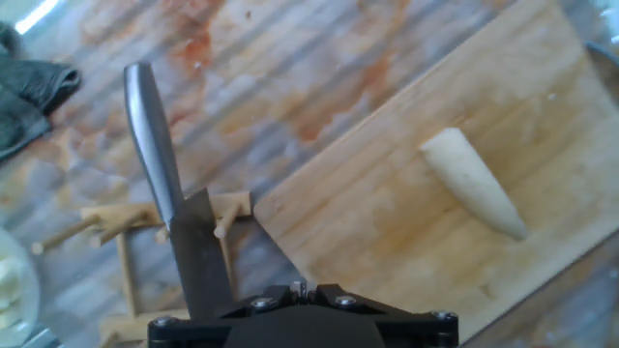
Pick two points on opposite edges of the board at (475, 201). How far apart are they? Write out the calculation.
Actual span ≈ 23.5 cm
Endpoints: (395, 96), (540, 285)
Apparent span = √((540 - 395)² + (285 - 96)²) = 238 px
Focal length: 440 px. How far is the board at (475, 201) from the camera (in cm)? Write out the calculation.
Depth = focal length · actual span / apparent span = 440 · 23.5 / 238 = 43.4 cm
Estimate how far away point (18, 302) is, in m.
0.406
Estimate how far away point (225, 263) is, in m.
0.427
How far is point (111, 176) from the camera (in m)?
0.422
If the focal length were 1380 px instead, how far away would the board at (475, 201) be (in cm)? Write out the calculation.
Depth = focal length · actual span / apparent span = 1380 · 23.5 / 238 = 136.3 cm
